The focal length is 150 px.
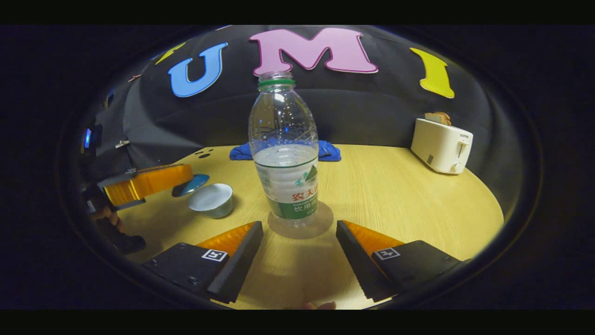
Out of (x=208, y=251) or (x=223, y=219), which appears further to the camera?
(x=223, y=219)

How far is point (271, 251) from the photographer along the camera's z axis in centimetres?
18.5

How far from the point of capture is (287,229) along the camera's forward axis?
0.21 metres

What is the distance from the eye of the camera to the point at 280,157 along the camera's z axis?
0.14m

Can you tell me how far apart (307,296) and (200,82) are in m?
0.89

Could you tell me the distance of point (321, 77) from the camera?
420 mm

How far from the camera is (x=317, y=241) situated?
197 millimetres

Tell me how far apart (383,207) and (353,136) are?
41.1 centimetres

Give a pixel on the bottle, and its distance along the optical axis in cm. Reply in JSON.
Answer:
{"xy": [285, 153], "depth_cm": 14.0}

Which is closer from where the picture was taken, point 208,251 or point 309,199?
point 208,251

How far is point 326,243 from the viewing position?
192mm

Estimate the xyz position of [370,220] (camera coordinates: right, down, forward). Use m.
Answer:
(0.124, 0.070, 0.220)

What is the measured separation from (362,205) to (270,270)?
19.5cm

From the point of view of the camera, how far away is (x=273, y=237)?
207 mm

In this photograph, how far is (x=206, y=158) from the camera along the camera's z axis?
539 millimetres

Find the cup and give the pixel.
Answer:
(211, 200)

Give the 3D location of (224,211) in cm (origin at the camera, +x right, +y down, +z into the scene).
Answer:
(-11.9, 5.7, 24.1)

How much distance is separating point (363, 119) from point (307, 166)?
1.631ft
